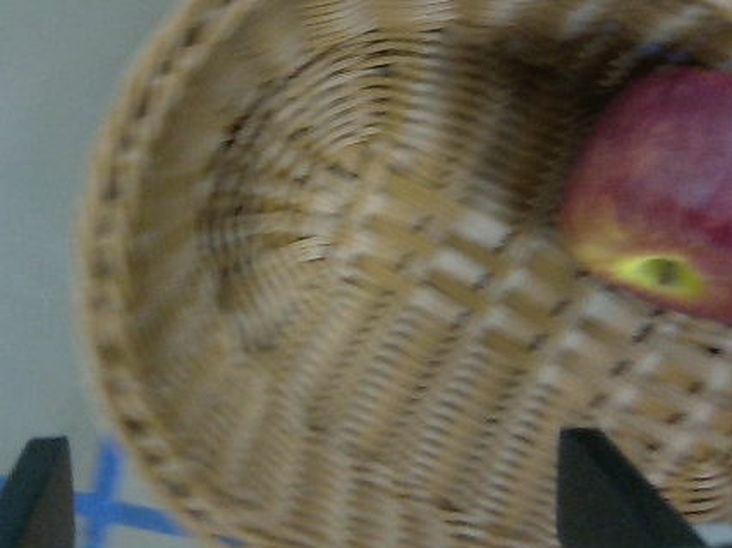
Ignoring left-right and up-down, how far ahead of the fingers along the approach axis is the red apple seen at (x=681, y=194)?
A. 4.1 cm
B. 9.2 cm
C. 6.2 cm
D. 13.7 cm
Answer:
B
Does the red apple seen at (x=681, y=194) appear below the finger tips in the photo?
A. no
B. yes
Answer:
A
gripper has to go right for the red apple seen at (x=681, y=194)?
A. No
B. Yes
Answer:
B
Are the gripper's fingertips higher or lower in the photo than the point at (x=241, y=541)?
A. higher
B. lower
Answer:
A
